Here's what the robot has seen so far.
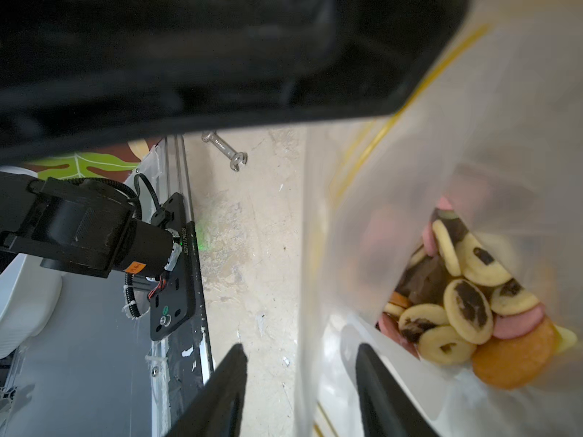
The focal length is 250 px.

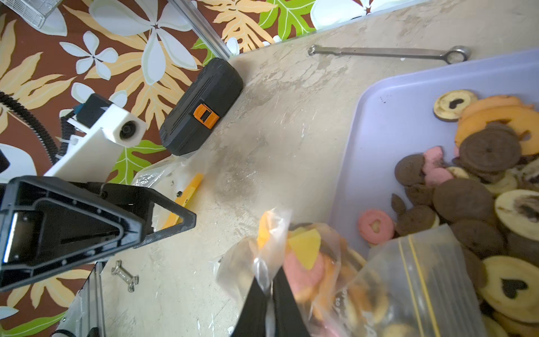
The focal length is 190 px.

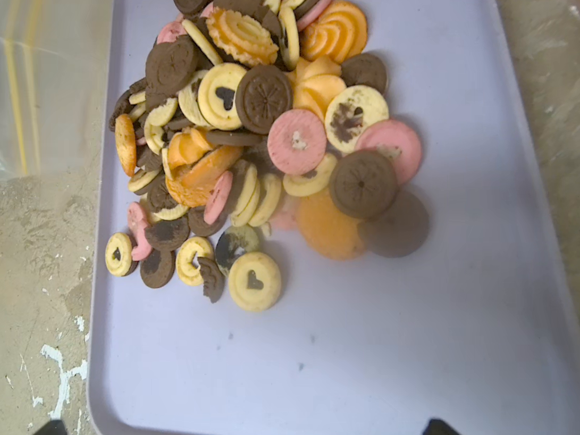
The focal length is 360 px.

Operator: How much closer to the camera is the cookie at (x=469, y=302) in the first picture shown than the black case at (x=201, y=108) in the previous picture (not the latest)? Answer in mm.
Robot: 307 millimeters
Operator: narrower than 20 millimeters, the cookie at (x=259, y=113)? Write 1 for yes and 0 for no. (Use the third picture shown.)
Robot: 0
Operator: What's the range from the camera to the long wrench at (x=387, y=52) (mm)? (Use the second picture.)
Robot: 258 millimeters
